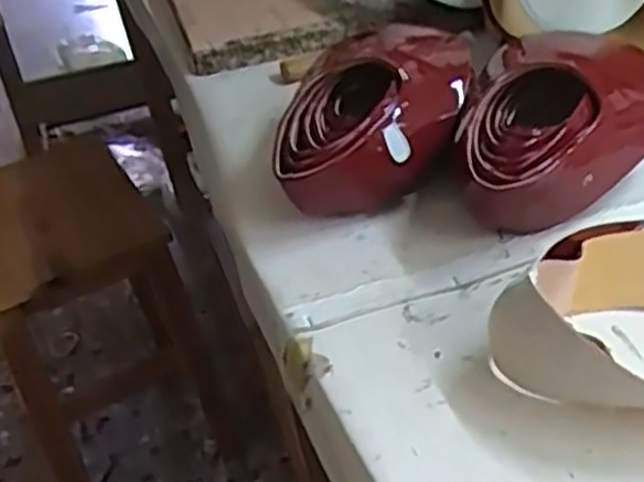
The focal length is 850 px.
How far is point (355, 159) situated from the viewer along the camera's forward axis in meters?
0.64

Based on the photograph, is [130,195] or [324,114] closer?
[324,114]

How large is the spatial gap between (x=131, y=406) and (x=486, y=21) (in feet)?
3.11

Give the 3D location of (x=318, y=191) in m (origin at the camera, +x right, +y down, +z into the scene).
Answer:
(-0.002, -0.038, 0.648)

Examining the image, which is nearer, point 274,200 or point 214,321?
point 274,200

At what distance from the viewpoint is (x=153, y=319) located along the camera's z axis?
5.544 feet

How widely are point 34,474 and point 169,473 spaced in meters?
0.22

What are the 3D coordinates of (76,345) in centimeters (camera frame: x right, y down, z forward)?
(-45.0, 19.3, 163.1)

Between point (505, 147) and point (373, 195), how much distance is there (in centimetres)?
11.3

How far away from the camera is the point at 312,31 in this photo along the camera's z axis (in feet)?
3.06

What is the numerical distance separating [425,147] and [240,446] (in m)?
0.87

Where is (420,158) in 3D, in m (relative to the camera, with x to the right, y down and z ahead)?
(0.078, -0.066, 0.673)

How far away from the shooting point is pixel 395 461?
479 millimetres

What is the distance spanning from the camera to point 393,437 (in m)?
0.49

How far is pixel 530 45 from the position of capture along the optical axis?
704 millimetres

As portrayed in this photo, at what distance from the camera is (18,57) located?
6.944 ft

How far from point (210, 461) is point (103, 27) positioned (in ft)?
5.63

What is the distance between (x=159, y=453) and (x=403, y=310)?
979 millimetres

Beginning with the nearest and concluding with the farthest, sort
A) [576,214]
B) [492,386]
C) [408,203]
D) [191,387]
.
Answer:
[492,386] → [576,214] → [408,203] → [191,387]

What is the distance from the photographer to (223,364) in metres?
1.48

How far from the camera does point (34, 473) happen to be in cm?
143.8

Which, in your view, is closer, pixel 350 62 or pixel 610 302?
pixel 610 302

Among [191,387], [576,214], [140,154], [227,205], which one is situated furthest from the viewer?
[140,154]
